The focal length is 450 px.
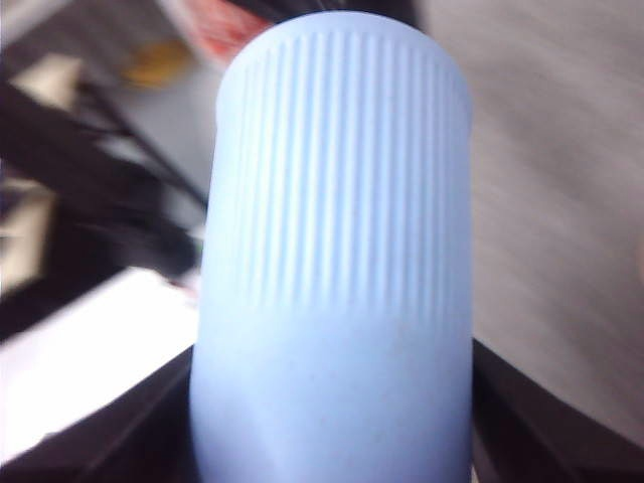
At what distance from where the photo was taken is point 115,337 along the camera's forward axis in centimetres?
56.0

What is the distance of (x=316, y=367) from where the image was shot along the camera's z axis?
70 mm

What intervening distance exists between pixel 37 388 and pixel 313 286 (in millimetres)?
637

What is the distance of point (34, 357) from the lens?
605 mm

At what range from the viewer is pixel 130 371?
518 millimetres

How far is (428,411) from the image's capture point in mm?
74

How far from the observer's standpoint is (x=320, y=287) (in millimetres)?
73

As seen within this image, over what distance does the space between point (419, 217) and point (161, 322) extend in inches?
20.49

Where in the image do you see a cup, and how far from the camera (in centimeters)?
(336, 251), 7.4 centimeters

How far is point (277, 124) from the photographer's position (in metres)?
0.082

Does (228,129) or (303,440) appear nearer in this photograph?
(303,440)

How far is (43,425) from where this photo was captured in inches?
20.81

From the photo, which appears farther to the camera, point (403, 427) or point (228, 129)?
point (228, 129)

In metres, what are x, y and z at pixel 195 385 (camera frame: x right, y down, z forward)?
(-0.025, 0.027, 0.083)

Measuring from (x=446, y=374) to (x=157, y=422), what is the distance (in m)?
0.049

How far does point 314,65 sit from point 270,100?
0.010 meters

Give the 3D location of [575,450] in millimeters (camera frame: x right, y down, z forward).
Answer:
(35, 30, 65)
